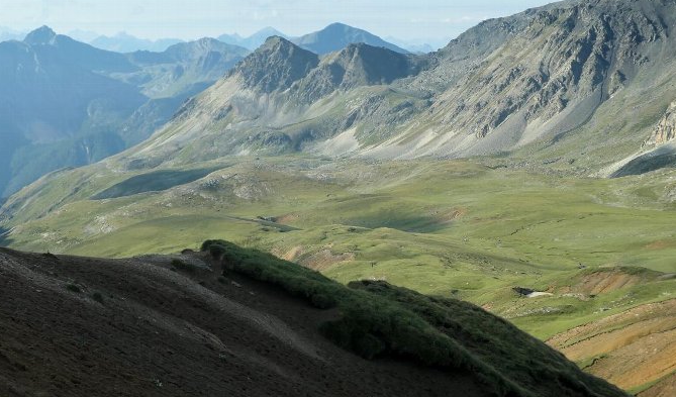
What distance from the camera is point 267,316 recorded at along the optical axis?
1673 inches

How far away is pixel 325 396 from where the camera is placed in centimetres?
3552

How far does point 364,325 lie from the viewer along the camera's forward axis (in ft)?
146

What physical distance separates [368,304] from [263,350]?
36.9ft

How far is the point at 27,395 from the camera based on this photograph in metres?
18.9

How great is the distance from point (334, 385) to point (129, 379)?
1470 cm

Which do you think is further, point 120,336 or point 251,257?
point 251,257

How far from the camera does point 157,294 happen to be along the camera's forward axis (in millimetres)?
36942

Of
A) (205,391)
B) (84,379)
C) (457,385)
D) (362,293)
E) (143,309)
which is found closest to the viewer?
(84,379)

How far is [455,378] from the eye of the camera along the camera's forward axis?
4391cm

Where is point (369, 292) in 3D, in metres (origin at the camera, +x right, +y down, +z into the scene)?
(2.16, 6.78, 54.80)

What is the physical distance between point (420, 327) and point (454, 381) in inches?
155

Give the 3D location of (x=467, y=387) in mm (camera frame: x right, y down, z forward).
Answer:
(7126, 10558, 43398)

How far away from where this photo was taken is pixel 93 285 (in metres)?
33.7

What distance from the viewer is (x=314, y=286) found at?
4788 centimetres

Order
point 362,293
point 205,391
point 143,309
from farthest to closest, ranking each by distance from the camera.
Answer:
point 362,293, point 143,309, point 205,391

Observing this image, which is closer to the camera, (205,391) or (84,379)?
(84,379)

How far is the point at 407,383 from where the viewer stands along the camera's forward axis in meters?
41.8

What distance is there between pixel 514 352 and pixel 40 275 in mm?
35443

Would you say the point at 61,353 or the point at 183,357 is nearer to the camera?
the point at 61,353

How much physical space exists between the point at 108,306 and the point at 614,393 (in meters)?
41.1

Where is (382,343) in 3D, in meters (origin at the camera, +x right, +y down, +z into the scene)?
(2.47, 8.37, 43.94)

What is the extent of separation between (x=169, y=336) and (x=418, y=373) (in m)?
16.9
